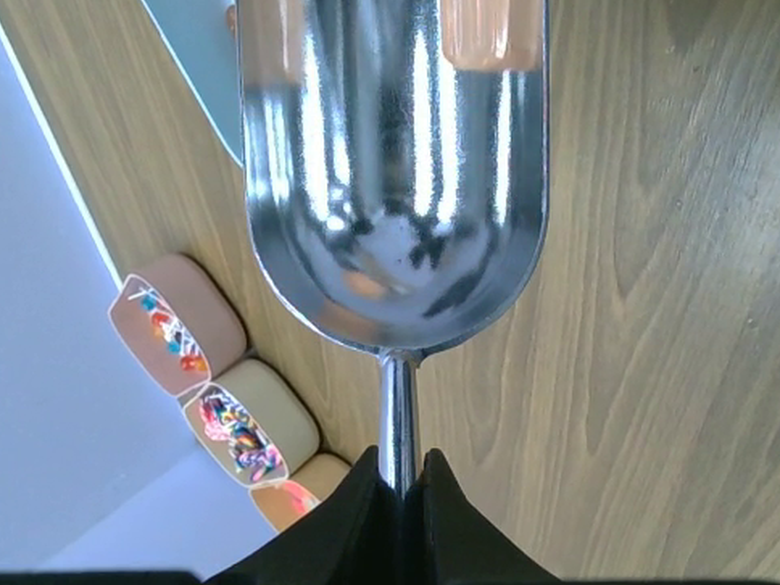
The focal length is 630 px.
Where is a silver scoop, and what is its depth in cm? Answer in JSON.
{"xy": [392, 161], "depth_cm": 11.3}
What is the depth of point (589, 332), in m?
0.268
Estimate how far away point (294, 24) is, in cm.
10.8
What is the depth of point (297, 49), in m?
0.109
